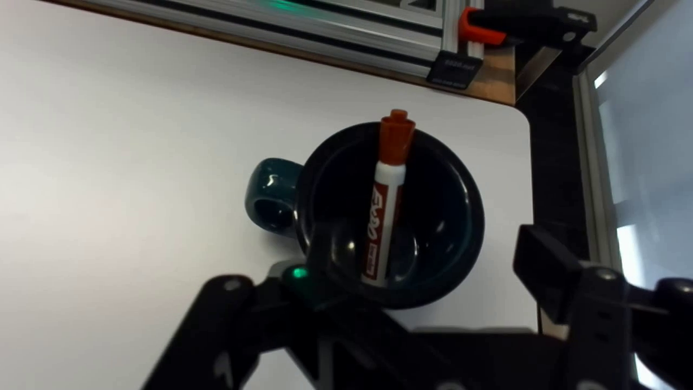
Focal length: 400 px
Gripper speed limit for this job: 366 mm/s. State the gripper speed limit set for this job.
The gripper speed limit is 366 mm/s.
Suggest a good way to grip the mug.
By its handle or rim.
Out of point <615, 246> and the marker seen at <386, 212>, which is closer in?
The marker seen at <386, 212> is in front.
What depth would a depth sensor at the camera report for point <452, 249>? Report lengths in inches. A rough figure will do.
I'd say 9 inches.
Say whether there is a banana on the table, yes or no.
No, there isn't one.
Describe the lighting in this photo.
The white tabletop is brightly lit, while the gripper and the inside of the mug look dark.
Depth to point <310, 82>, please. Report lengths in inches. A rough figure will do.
13 inches or so.
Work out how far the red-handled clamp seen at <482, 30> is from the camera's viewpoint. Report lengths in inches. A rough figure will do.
Roughly 13 inches from the viewpoint.
